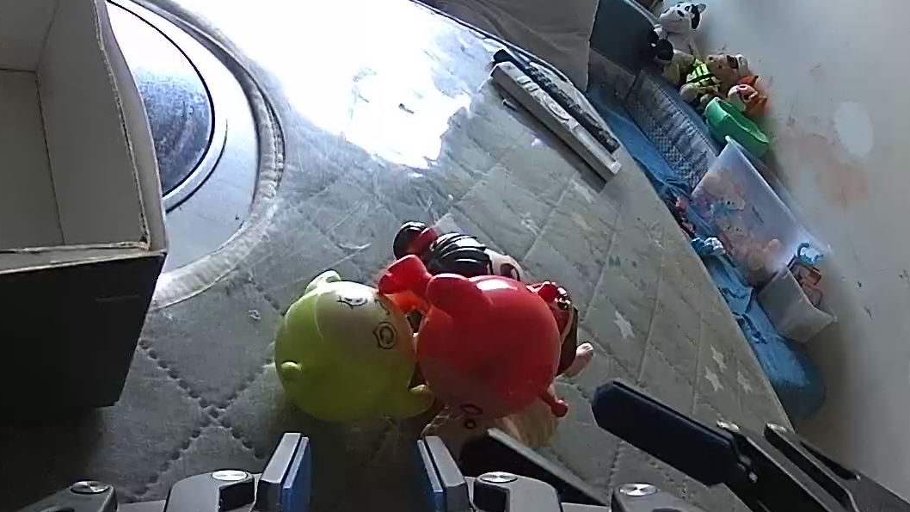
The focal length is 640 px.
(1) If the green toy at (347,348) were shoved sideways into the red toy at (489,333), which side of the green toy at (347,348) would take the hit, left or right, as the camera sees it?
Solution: Right
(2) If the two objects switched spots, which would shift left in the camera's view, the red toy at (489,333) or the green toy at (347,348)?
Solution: The red toy
